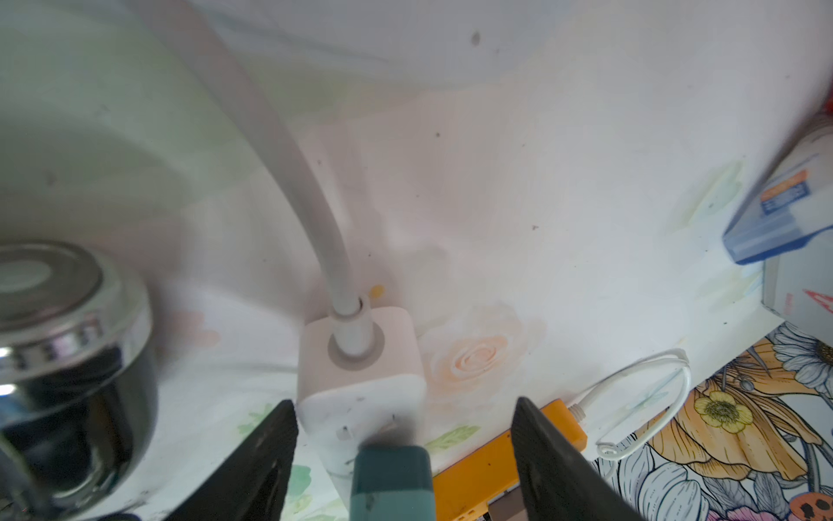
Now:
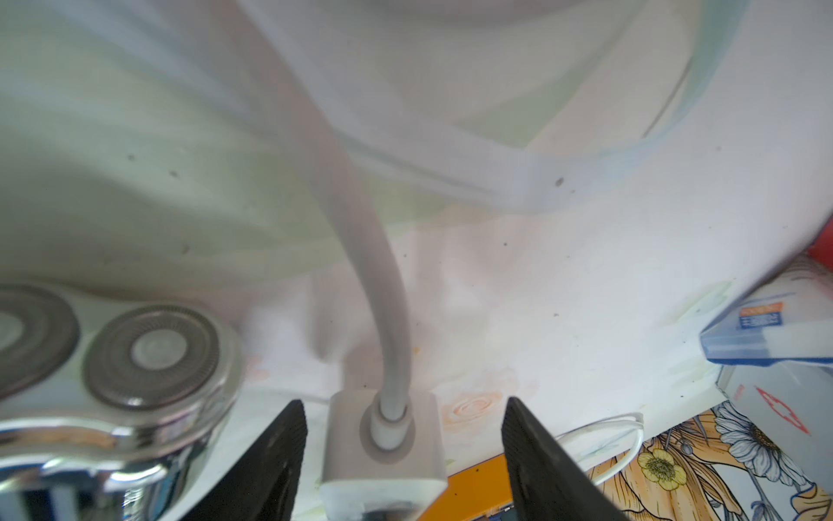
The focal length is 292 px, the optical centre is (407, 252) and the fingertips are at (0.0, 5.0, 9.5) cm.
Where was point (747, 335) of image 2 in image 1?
[773, 220]
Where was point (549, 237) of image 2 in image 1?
[489, 122]
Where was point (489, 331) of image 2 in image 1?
[460, 262]
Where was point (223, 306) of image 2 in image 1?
[126, 252]
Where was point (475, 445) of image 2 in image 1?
[496, 406]
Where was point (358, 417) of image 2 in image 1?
[324, 344]
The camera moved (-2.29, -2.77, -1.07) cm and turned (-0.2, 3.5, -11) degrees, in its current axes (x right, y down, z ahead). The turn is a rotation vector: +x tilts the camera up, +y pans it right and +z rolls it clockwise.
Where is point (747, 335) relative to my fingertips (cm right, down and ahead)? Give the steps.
In image 1: (773, 220)
Lens distortion: small, but non-square pixels can throw off triangulation
Depth by eye ≈ 18.1 cm
Right of the camera ≈ 21.1 cm
Down from the camera ≈ 4.8 cm
Offset = (right, down, depth) - fingertips = (21.1, 4.8, 18.1) - (0.0, 5.0, 9.5) = (21.1, -0.2, 8.6) cm
Between the fingers? no
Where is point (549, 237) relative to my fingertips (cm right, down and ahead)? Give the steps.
In image 1: (489, 122)
Lens distortion: small
Corrected for the turn = (489, 122) rotated by (0.2, -3.5, 11) degrees = (493, 139)
Disparity in y = 139 - 237 = -98 px
Pixels from centre = 139 - 252 = -113 px
Depth = (focal length * move down - pixels from centre * move ahead) / disparity = (292 * (-2.77) - (-113) * (-1.07)) / (-98) = (-808.84 - 120.91) / (-98) = -929.75 / (-98) = 9.5 cm
Right of the camera = (x - centre x) * depth / focal length = (549 - 407) * 9.5 / 292 = 4.6 cm
Down from the camera = (y - centre y) * depth / focal length = (237 - 252) * 9.5 / 292 = -0.5 cm
Offset = (right, down, depth) - fingertips = (4.6, -0.5, 9.5) - (0.0, 5.0, 9.5) = (4.6, -5.5, 0.0) cm
Between the fingers? no
